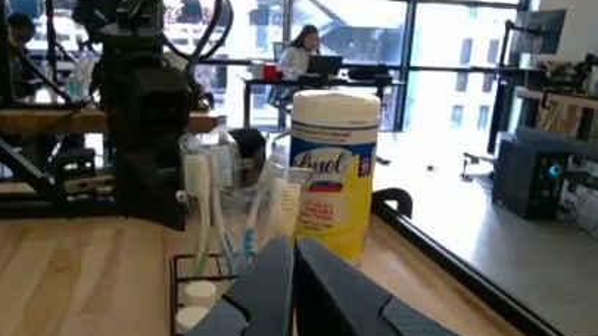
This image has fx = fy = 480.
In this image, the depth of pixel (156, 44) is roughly 43.5 cm.
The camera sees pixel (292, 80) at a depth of 393.4 cm.
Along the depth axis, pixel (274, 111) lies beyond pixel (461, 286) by 356.3 cm.
